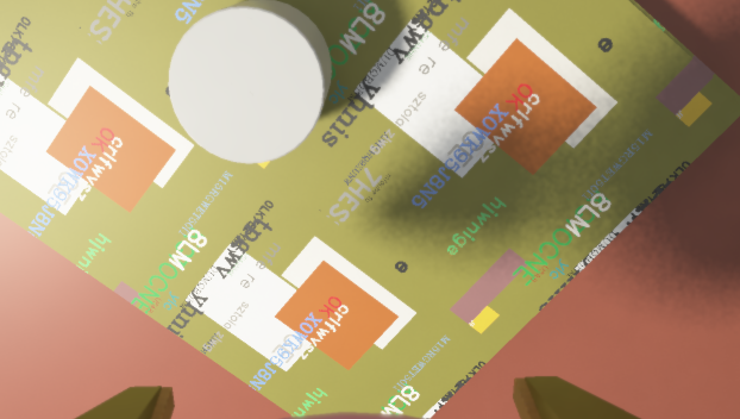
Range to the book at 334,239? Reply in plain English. In camera coordinates, the book at 334,239 has a depth of 201 mm.
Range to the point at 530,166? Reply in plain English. In camera coordinates, the point at 530,166 has a depth of 193 mm.
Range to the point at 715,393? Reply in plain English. In camera coordinates, the point at 715,393 has a depth of 228 mm.
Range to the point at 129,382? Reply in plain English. In camera coordinates, the point at 129,382 has a depth of 229 mm.
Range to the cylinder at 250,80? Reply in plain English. In camera coordinates, the cylinder at 250,80 has a depth of 158 mm.
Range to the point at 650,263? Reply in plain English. In camera coordinates, the point at 650,263 has a depth of 214 mm.
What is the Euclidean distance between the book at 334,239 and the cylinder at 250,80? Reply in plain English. The direct distance between the book at 334,239 and the cylinder at 250,80 works out to 59 mm.
